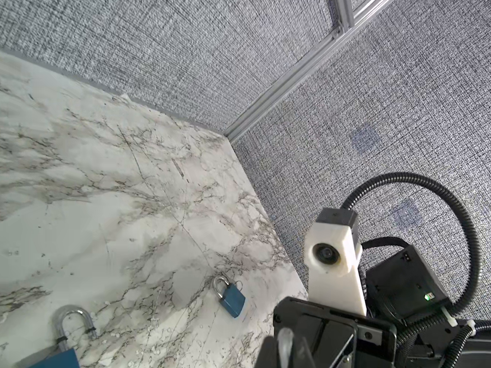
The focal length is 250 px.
**Question:** In this image, is the smaller blue padlock at [232, 299] less than 6 inches from the tips of the fingers? Write 1 for yes and 0 for no.
**Answer:** 0

